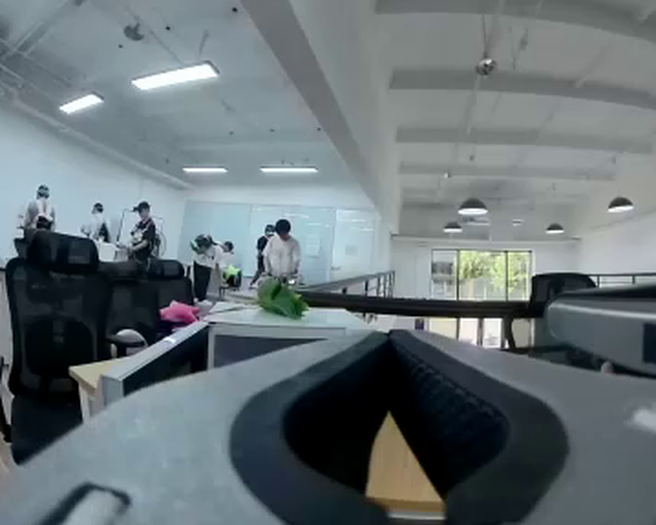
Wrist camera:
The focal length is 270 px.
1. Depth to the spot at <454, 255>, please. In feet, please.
17.7 ft.
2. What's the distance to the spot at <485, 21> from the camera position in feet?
5.6 ft.
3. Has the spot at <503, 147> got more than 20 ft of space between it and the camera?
No.
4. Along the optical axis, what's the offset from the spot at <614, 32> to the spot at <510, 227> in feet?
13.3 ft.
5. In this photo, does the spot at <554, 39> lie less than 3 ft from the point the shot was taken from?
No.
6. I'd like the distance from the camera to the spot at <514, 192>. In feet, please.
16.5 ft.
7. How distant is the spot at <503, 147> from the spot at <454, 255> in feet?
7.9 ft.
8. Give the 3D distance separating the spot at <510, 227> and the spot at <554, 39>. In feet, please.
13.7 ft.
